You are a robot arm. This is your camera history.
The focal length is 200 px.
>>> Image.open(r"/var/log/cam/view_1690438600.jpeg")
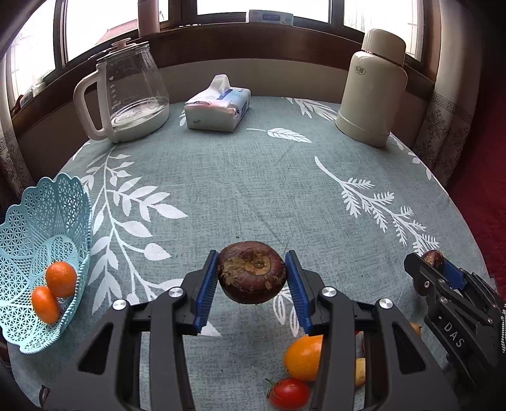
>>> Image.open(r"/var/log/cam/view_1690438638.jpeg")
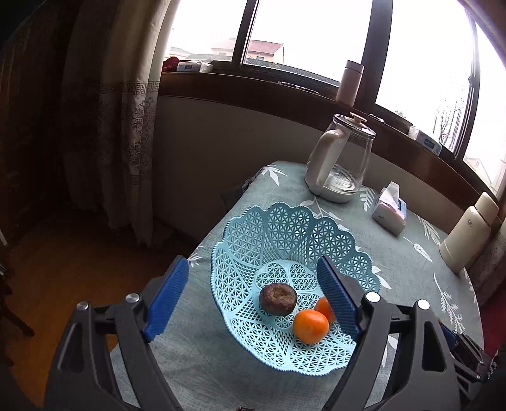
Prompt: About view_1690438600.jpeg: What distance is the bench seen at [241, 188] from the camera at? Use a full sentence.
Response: The bench seen at [241, 188] has a depth from the camera of 8.8in.

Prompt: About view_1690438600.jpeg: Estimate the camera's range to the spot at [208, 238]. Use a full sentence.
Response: The distance from the camera to the spot at [208, 238] comes out to 7.2in.

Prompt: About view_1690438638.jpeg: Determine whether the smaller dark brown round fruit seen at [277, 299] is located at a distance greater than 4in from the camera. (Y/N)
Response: Y

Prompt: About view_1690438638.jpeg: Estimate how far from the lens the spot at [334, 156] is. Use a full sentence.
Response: The distance between the lens and the spot at [334, 156] is 14.9in.

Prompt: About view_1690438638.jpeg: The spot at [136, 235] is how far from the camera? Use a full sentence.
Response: The spot at [136, 235] is at a depth of 38.6in.

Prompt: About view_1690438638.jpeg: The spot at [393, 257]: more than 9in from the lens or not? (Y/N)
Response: Y

